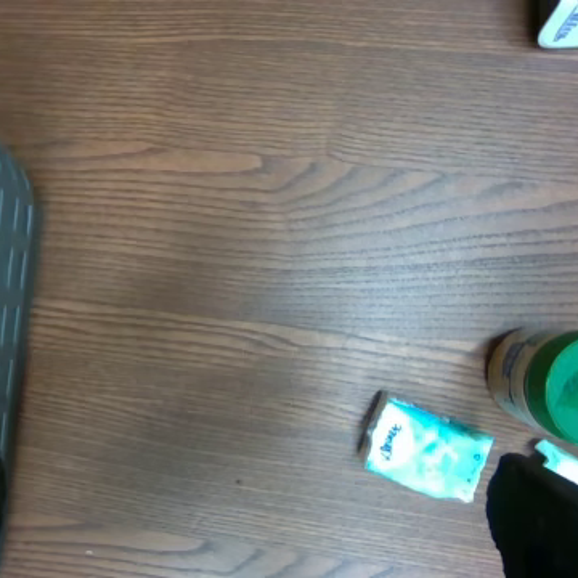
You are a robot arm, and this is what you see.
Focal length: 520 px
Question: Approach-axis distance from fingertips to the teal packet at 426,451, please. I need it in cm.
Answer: I'd say 19.1 centimetres.

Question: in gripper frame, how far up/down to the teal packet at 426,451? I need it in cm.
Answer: Shift 17.4 centimetres down.

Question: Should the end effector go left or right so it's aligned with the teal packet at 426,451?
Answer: From what I can see, right.

